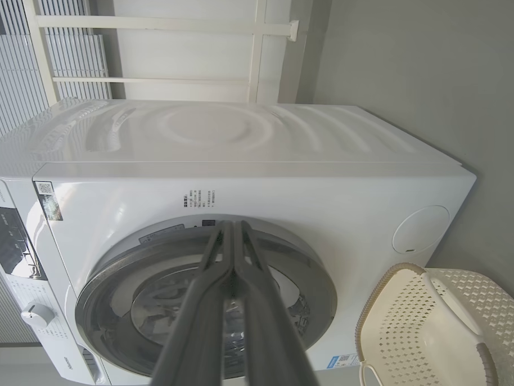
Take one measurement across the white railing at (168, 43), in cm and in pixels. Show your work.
True size ≈ 87.6 cm
Edges: (32, 43), (262, 43)
Size in pixels = 262 - 32 = 230 px
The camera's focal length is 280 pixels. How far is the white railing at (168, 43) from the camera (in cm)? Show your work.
Depth = focal length × true size / size in pixels = 280 × 87.6 / 230 = 106.6 cm
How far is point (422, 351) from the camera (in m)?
0.576
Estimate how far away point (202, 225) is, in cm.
42.5
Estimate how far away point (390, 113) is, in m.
0.692
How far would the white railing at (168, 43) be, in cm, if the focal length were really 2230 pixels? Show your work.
Depth = focal length × true size / size in pixels = 2230 × 87.6 / 230 = 849.3 cm
